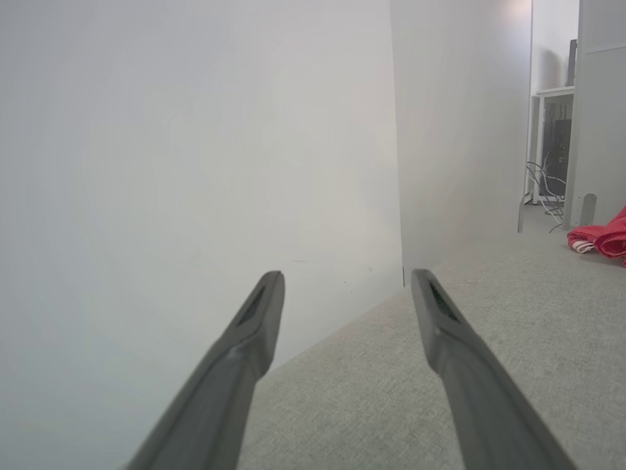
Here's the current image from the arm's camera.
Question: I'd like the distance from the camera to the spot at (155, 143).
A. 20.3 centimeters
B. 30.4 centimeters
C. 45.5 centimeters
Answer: B

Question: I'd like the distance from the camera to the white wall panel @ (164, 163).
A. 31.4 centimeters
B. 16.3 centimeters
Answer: A

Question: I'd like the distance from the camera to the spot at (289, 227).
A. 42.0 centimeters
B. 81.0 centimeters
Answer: A

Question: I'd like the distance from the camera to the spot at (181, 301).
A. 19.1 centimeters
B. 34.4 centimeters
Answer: B

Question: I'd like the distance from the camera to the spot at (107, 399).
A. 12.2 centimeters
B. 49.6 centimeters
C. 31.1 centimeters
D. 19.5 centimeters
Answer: C

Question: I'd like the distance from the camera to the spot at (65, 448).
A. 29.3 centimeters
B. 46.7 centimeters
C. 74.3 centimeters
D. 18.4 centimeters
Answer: A

